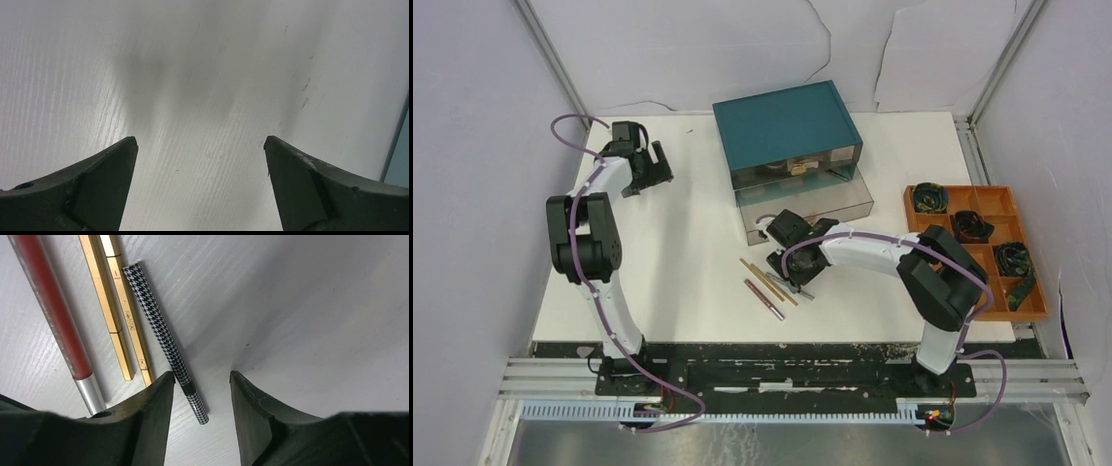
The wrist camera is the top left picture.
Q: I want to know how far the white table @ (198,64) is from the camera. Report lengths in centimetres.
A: 17.5 centimetres
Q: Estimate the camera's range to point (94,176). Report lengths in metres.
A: 0.091 metres
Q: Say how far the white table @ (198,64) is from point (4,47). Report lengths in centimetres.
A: 13.2 centimetres
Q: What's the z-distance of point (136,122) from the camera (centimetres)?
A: 18.0 centimetres
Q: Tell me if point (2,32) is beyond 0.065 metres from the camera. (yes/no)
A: Yes
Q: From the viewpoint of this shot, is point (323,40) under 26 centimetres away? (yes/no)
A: Yes
